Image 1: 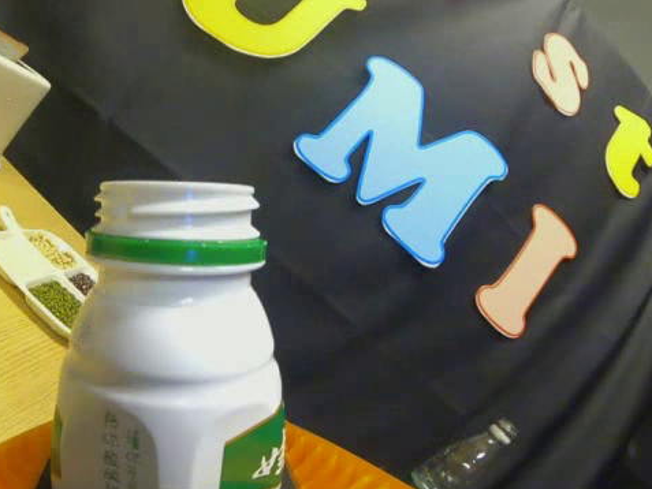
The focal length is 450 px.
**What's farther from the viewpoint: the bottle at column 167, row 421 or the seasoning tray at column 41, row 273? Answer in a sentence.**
Depth comparison of the bottle at column 167, row 421 and the seasoning tray at column 41, row 273: the farther is the seasoning tray.

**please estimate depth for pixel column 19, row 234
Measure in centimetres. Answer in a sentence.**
The image puts pixel column 19, row 234 at a depth of 36.9 centimeters.

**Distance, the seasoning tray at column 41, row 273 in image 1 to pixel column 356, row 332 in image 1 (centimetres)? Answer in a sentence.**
In the real scene, the seasoning tray at column 41, row 273 in image 1 and pixel column 356, row 332 in image 1 are separated by 55.4 centimeters, point to point.

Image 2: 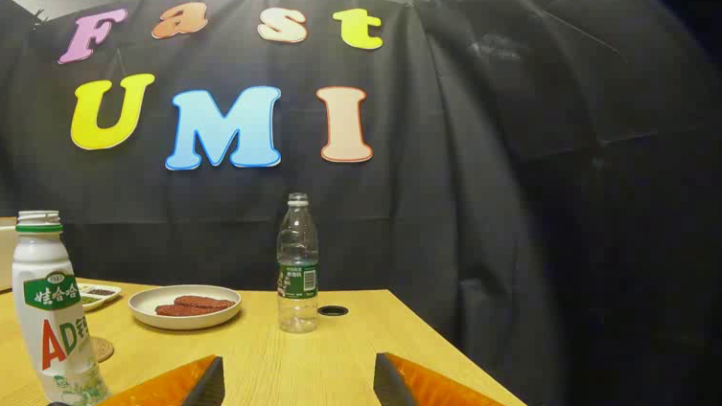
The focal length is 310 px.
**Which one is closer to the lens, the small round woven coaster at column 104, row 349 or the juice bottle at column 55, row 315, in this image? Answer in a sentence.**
Of the small round woven coaster at column 104, row 349 and the juice bottle at column 55, row 315, the one in front from the camera's view is the juice bottle.

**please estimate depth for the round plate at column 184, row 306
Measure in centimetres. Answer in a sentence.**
The image puts the round plate at column 184, row 306 at a depth of 42.8 centimeters.

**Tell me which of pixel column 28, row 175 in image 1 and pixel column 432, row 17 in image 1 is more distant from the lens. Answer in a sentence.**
Seen from the camera, of pixel column 28, row 175 in image 1 and pixel column 432, row 17 in image 1 the further one is pixel column 432, row 17 in image 1.

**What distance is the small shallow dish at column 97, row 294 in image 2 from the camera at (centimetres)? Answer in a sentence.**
Looking through the camera, the small shallow dish at column 97, row 294 in image 2 is about 41.1 centimeters away.

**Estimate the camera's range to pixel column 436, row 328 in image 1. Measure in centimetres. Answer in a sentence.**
The distance from the camera to pixel column 436, row 328 in image 1 is 80.4 centimeters.

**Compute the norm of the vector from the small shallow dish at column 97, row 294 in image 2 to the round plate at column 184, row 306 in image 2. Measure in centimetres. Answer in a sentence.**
The straight-line distance between the small shallow dish at column 97, row 294 in image 2 and the round plate at column 184, row 306 in image 2 is 20.5 centimeters.

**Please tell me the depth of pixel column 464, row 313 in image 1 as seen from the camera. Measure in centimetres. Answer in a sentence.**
Measured from the camera, pixel column 464, row 313 in image 1 is 81.1 centimeters away.

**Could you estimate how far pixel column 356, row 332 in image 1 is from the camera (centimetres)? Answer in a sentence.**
Looking through the camera, pixel column 356, row 332 in image 1 is about 77.9 centimeters away.

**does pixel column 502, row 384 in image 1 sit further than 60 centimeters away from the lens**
yes

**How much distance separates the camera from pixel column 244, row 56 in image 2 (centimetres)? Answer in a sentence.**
The distance from the camera to pixel column 244, row 56 in image 2 is 87.0 centimeters.

